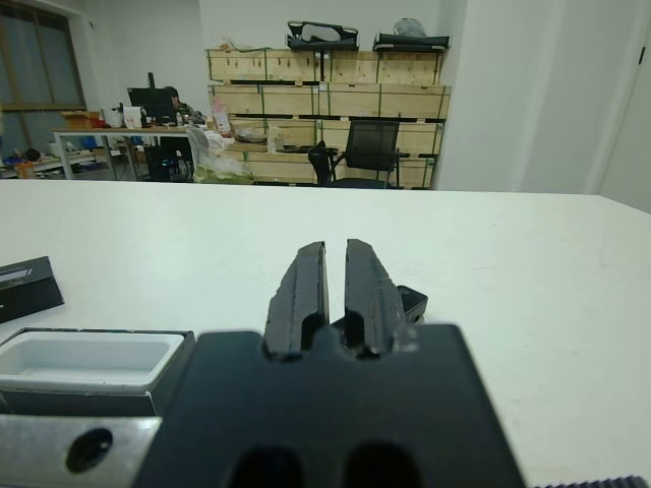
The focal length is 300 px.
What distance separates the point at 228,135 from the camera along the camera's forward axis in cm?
292.0

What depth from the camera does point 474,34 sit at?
2.178 metres

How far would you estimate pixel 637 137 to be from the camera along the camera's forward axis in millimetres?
1973

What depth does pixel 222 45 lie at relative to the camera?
8.970 ft

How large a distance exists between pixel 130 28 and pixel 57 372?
214.81 inches

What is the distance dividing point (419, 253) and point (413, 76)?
9.565 ft

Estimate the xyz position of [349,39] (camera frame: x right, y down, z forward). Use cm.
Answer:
(11.1, -188.2, 255.0)

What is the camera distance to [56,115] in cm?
392.8

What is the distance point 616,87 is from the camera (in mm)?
2065

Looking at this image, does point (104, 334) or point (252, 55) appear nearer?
point (104, 334)

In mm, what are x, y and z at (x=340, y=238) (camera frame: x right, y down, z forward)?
(5, -29, 391)

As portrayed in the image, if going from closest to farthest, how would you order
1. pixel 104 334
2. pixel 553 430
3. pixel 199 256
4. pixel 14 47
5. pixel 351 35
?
pixel 553 430
pixel 104 334
pixel 199 256
pixel 351 35
pixel 14 47

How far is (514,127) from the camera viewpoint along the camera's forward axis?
92.11 inches

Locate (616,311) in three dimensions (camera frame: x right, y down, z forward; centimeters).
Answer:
(23.5, 4.3, 24.9)

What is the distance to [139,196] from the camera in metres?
0.550

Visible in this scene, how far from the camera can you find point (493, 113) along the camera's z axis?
2.343 metres

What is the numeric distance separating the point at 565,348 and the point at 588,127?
2.827 metres

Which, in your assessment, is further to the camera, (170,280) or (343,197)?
(343,197)

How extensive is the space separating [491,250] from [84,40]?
5943 millimetres

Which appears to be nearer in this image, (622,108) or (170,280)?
(170,280)

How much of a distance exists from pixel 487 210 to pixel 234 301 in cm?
45.7

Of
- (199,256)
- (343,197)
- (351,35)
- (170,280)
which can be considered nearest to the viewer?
(170,280)

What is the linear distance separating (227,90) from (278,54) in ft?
1.914
